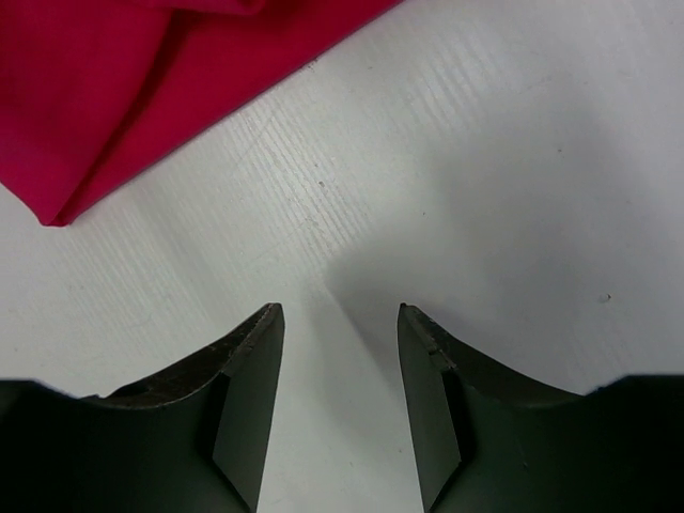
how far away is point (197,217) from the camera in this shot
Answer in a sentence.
Point (197,217) sits about 186 mm away.
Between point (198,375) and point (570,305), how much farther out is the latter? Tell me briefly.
Looks like 64 mm.
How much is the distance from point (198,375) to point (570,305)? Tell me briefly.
Estimated: 128 mm.
